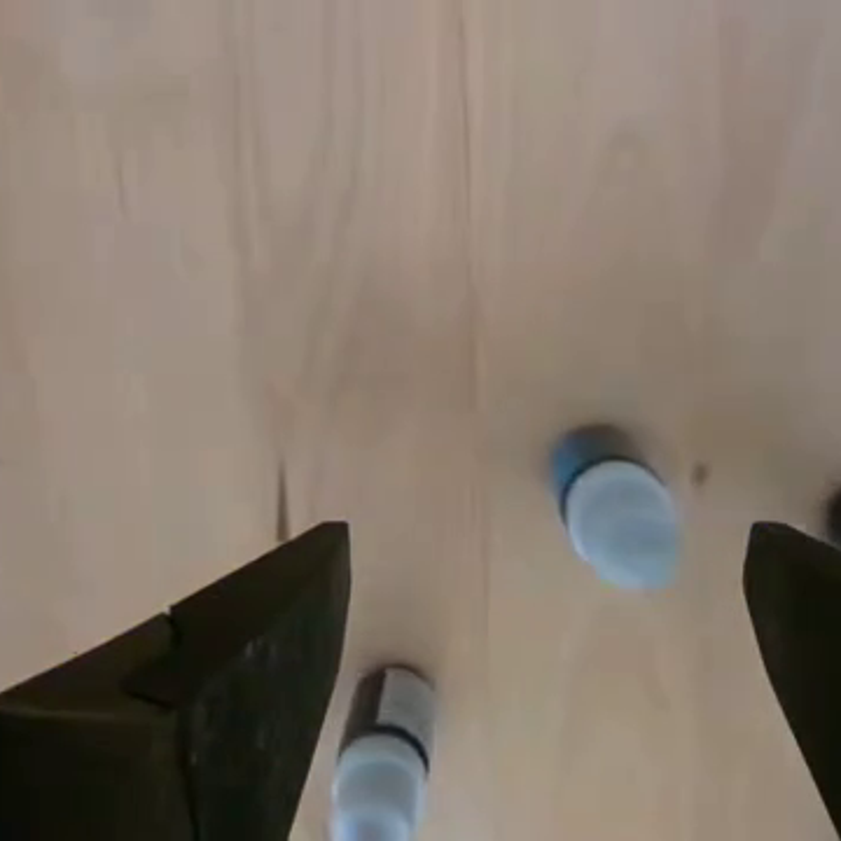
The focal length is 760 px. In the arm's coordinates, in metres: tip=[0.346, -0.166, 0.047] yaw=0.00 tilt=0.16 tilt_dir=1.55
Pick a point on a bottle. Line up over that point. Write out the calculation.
Bottle: at (613, 515)
Going straight down, the gripper lands at: (506, 474)
Gap right in the picture ≈ 0.018 m
Gap up in the picture ≈ -0.001 m
Picture right, in the arm's axes = (cos(yaw), sin(yaw)) = (cos(0.00), sin(0.00)) = (1.000, 0.000)
Picture up, in the arm's axes = (-sin(yaw), cos(yaw)) = (0.000, 1.000)
Move = gap right * picture right + gap up * picture up = 0.018 * (1.000, 0.000) + (-0.001) * (0.000, 1.000) = (0.018, -0.001) m
New position = tip + move = (0.346, -0.166) + (0.018, -0.001) = (0.364, -0.167) m
Distance to move = sqrt(0.018^2 + (-0.001)^2) = 0.018 m
Already lined up (within 0.02 m)? 0.018 < 0.02, so yes
